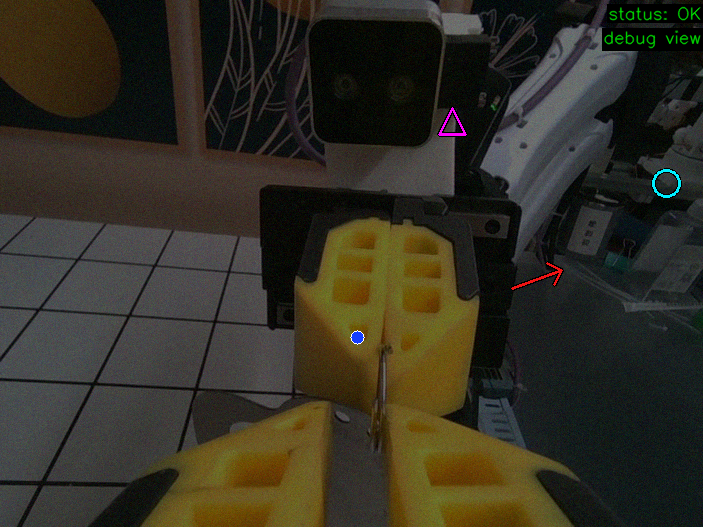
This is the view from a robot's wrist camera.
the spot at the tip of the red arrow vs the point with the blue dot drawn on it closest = the point with the blue dot drawn on it
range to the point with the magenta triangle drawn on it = 16.2 cm
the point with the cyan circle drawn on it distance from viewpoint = 103.1 cm
